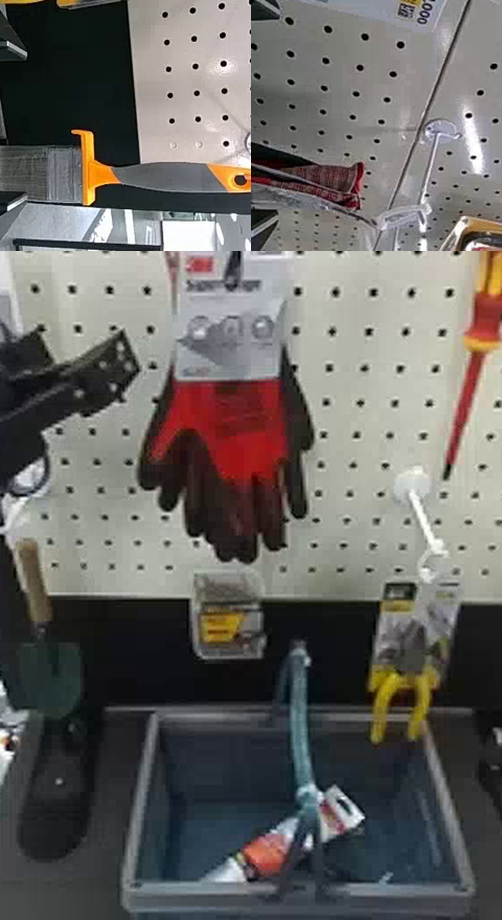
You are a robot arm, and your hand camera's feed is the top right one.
camera to the point at [472, 129] distance pls 284 mm
From where the camera sits, does the point at [373, 170] lie nearer than the point at [256, 30]? Nope
Which object, the point at [492, 51] or the point at [346, 108], has more distance to the camera? The point at [346, 108]
Where along the depth axis is the point at [310, 76], counting from the camera? 255 mm
For this image, determine the depth of the point at [501, 104]. 258 mm
